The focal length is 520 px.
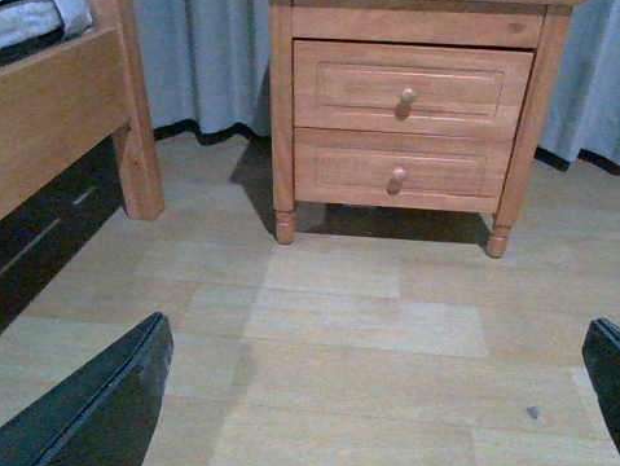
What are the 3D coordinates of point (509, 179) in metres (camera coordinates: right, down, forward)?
(0.337, -0.091, 0.859)

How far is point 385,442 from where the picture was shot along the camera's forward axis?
0.64 metres

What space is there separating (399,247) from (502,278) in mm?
203

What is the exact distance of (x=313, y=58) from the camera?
813 millimetres

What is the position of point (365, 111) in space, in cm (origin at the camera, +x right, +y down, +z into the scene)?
(9.1, -19.7, 83.6)

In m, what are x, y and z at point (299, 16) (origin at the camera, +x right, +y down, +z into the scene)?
(-0.015, -0.327, 0.774)

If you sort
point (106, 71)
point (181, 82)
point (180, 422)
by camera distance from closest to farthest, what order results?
point (180, 422) → point (106, 71) → point (181, 82)

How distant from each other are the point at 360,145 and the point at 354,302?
0.27 metres

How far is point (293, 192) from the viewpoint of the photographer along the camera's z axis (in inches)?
36.60

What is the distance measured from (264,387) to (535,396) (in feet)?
1.22

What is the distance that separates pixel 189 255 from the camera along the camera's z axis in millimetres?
988

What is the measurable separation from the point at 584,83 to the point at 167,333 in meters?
1.25

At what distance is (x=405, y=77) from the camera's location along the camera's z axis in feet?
2.64

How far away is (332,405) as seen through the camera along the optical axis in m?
0.69

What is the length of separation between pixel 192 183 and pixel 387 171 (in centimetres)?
53.9

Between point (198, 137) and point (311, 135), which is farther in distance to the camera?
point (198, 137)

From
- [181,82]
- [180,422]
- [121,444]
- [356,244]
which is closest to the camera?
[121,444]

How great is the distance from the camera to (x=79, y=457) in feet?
0.24

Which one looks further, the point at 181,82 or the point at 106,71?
the point at 181,82

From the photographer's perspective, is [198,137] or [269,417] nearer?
[269,417]

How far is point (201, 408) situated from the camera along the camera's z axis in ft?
2.25

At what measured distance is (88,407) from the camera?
7.4cm

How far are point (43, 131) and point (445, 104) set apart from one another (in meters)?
0.59
